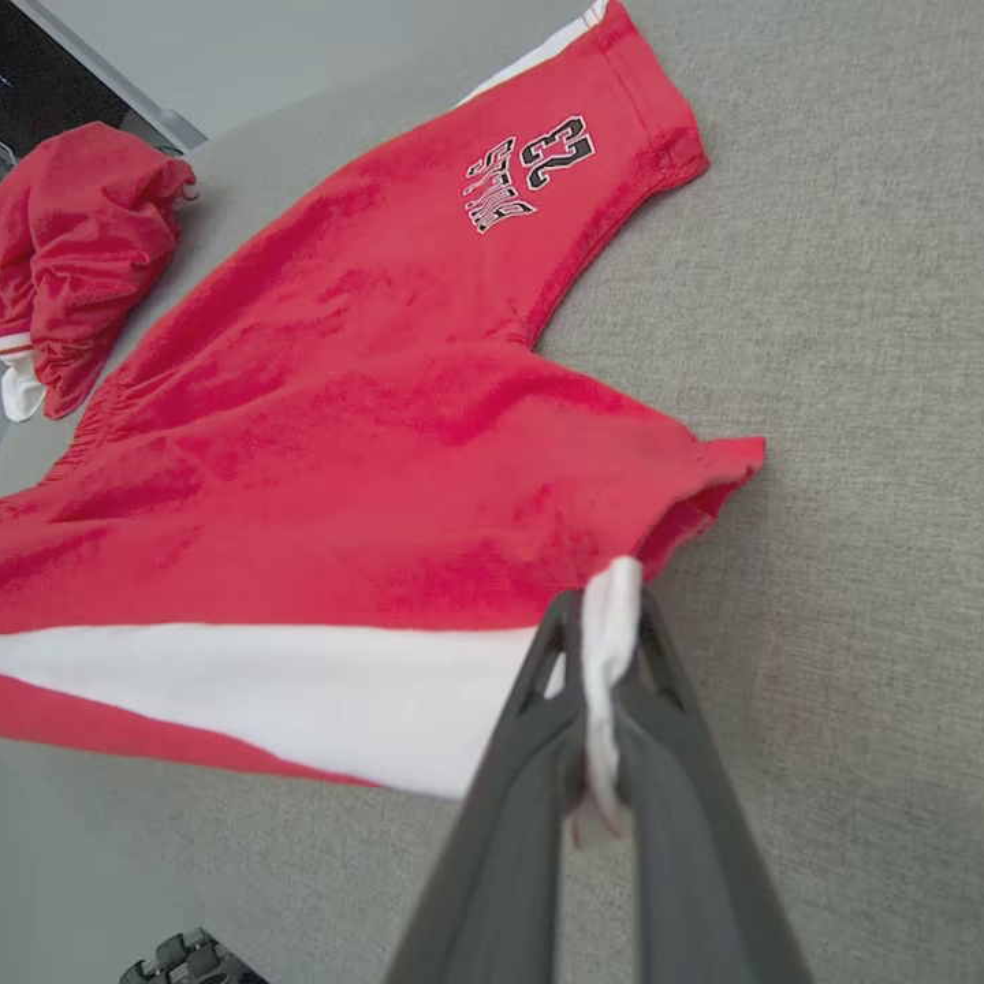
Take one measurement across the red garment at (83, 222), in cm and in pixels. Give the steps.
Real size ≈ 17.1 cm
Endpoints: (3, 355), (136, 138)
Apparent size = √((136 − 3)² + (355 − 138)²) = 255 px
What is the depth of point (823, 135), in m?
0.225
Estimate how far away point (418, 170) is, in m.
0.310
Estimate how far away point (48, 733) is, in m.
0.192
